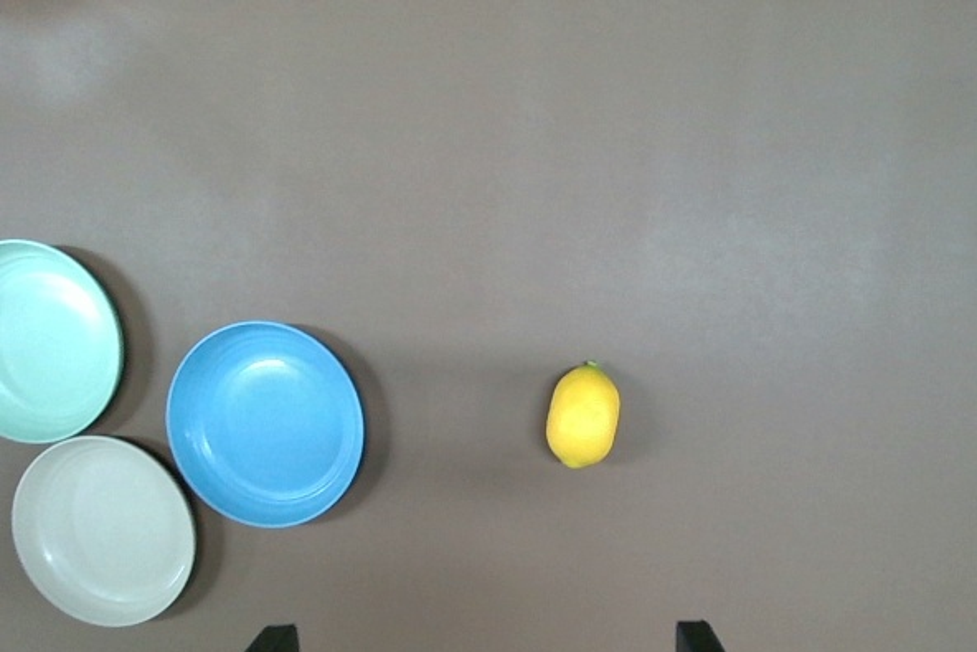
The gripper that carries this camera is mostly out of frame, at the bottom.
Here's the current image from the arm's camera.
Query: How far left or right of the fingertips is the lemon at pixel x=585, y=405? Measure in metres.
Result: 0.056 right
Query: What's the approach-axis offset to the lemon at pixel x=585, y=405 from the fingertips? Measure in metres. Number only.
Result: 0.353
